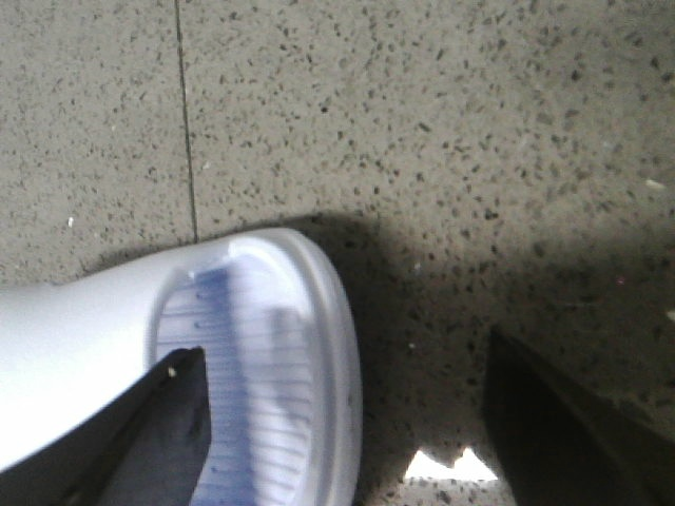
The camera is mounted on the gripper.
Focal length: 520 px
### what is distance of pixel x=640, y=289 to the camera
Approx. 11.6 centimeters.

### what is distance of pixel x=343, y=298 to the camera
Approx. 12.6 centimeters.

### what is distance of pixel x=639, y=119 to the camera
Approx. 11.9 centimeters.

